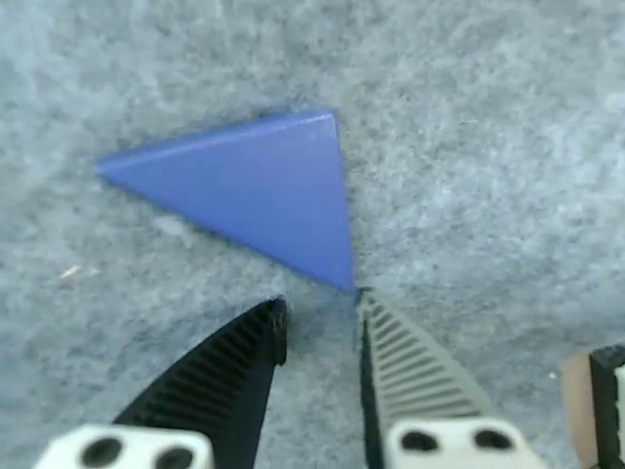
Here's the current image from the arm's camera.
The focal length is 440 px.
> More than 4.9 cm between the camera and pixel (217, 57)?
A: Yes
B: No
A: Yes
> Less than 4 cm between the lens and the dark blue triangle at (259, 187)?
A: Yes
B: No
B: No
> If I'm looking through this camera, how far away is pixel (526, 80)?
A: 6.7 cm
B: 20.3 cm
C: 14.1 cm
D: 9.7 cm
D: 9.7 cm
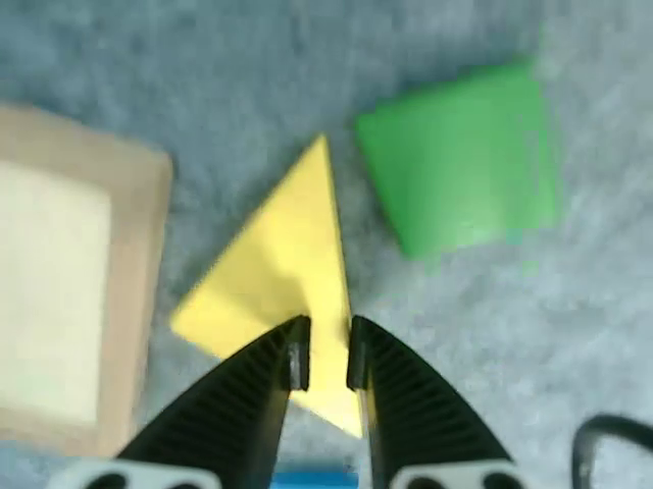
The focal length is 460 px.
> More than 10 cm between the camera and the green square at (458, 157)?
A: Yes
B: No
B: No
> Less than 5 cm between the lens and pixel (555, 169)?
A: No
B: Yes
A: No
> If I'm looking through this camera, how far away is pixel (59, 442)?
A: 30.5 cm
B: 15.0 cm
B: 15.0 cm
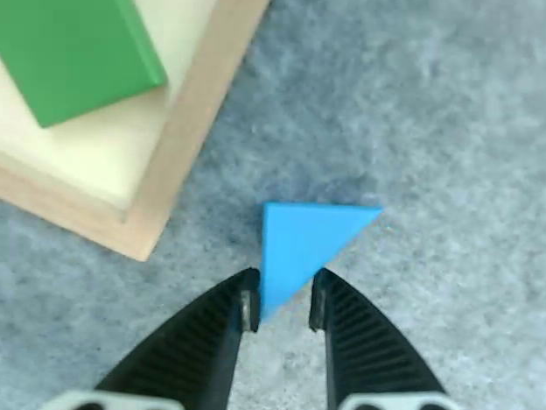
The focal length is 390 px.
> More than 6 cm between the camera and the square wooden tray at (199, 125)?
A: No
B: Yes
B: Yes
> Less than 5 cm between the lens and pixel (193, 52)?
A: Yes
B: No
B: No
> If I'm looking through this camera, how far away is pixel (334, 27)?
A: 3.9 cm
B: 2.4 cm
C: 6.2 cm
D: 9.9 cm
D: 9.9 cm
